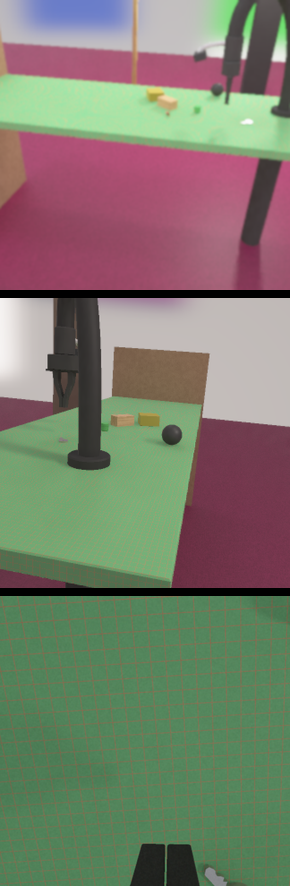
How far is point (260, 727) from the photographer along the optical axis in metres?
0.216

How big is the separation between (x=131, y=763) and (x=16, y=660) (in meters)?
0.085

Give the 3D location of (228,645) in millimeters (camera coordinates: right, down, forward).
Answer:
(45, -51, 202)

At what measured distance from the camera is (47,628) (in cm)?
20.5

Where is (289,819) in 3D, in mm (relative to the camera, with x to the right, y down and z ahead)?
(91, 49, 235)

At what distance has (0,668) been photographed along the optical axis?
0.702 ft

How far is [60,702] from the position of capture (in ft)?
0.716

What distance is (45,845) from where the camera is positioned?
25.0 cm

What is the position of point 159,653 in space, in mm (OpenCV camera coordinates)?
(8, -47, 206)

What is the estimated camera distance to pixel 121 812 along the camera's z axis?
23.9 centimetres

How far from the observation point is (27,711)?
0.726 feet

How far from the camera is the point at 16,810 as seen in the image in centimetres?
24.3

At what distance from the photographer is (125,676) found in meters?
0.211
